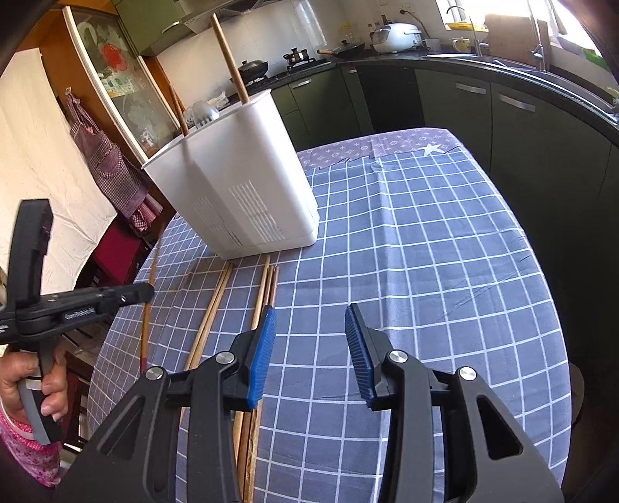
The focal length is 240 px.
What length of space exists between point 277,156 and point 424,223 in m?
0.15

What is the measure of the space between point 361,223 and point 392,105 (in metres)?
1.16

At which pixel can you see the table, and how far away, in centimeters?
(445, 258), 18.6 centimeters

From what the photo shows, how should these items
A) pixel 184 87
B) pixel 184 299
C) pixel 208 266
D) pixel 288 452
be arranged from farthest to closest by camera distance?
pixel 184 87
pixel 208 266
pixel 184 299
pixel 288 452

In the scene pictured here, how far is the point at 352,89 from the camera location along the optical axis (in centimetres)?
137.1

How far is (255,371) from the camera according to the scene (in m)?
0.07

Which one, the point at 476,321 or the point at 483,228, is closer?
the point at 476,321

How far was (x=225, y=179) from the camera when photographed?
0.19 meters

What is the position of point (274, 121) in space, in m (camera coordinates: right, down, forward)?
(-0.027, -0.110, 0.173)

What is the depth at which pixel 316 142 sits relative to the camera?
1722 millimetres

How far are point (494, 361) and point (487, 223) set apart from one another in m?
0.14

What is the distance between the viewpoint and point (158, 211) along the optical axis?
121.0 cm

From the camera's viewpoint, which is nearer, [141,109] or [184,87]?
[141,109]

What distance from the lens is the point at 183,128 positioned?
6.22 inches

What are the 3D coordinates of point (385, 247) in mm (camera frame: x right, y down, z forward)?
(73, -7, 216)

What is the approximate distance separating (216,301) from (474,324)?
0.25 metres

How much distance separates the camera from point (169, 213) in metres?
1.24

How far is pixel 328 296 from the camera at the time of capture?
207mm
